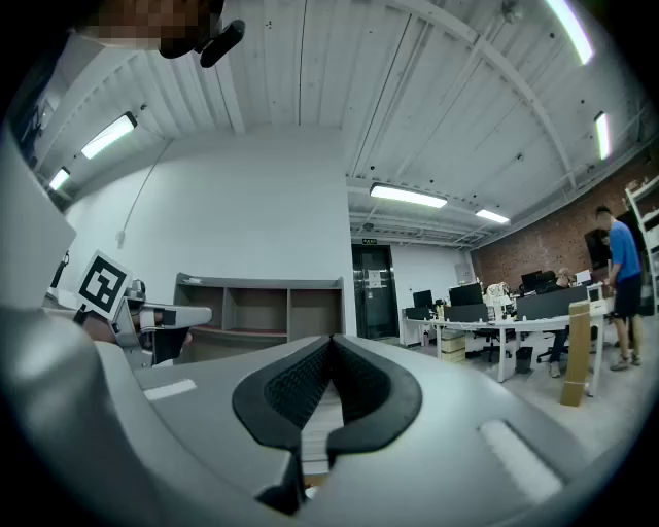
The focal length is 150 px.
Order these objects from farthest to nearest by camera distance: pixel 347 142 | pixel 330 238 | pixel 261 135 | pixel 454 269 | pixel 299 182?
pixel 454 269
pixel 347 142
pixel 261 135
pixel 299 182
pixel 330 238

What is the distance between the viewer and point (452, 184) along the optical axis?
2.061 m

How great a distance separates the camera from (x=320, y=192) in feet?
3.308

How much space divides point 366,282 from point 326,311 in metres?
3.021

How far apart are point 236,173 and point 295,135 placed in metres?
0.658

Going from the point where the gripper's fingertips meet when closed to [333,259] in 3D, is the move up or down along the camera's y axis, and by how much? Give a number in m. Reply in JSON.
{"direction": "up", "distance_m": 0.047}

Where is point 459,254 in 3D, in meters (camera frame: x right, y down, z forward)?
(4.173, -0.130, 4.302)

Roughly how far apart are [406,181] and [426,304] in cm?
229.0

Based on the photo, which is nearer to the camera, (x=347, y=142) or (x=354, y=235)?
(x=347, y=142)

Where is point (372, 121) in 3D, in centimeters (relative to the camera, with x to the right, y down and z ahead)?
(40.8, -142.3, 128.5)

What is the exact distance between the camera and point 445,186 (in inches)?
83.74

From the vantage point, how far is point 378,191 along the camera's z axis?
1.717m

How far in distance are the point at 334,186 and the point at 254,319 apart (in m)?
0.972

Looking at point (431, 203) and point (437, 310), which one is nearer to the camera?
point (431, 203)

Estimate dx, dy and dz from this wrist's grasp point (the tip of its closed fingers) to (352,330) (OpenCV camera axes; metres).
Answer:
(0.111, 0.327, 0.665)

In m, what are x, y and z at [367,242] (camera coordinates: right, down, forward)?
(0.730, -0.349, 3.269)

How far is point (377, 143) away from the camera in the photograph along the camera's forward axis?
153.4 cm

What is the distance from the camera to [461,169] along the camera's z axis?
172.8cm

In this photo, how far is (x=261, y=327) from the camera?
708 millimetres

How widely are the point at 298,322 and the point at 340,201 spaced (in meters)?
0.794

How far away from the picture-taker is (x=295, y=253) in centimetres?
85.0

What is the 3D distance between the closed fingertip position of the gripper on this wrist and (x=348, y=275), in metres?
0.764

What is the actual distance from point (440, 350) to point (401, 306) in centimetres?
144.9

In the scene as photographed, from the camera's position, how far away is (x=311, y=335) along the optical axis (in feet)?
2.418

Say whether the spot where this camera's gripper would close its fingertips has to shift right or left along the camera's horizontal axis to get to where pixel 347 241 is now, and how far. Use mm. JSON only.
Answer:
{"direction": "right", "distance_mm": 95}

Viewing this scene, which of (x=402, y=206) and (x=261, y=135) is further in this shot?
(x=402, y=206)

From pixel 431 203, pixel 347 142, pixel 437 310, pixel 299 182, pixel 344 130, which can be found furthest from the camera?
pixel 437 310
